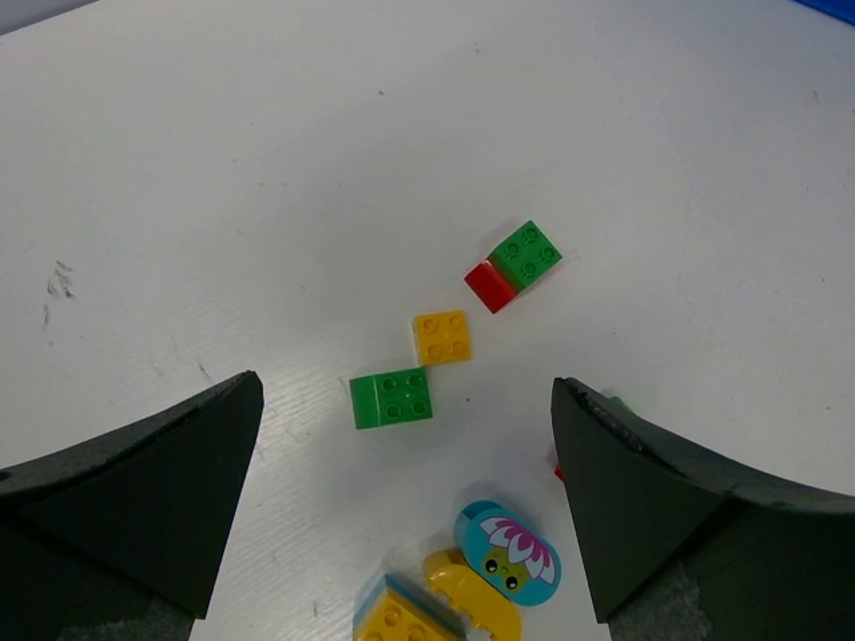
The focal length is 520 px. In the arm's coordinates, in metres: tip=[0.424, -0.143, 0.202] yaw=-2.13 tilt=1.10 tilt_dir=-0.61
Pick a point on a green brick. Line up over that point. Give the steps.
Green brick: pixel (390, 398)
Going straight down, the gripper lands at: (386, 412)
Error right in the picture ≈ 0.002 m
Error up in the picture ≈ 0.008 m
Picture right, in the arm's axes = (cos(yaw), sin(yaw)) = (cos(-2.13), sin(-2.13)) = (-0.531, -0.848)
Picture up, in the arm's axes = (-sin(yaw), cos(yaw)) = (0.848, -0.531)
Move = error right * picture right + error up * picture up = 0.002 * (-0.531, -0.848) + 0.008 * (0.848, -0.531) = (0.006, -0.006) m
Target = tip + move = (0.424, -0.143) + (0.006, -0.006) = (0.430, -0.149) m
Length of the move = sqrt(0.006^2 + (-0.006)^2) = 0.008 m
Already lined up (within 0.02 m)? 0.008 < 0.02, so yes
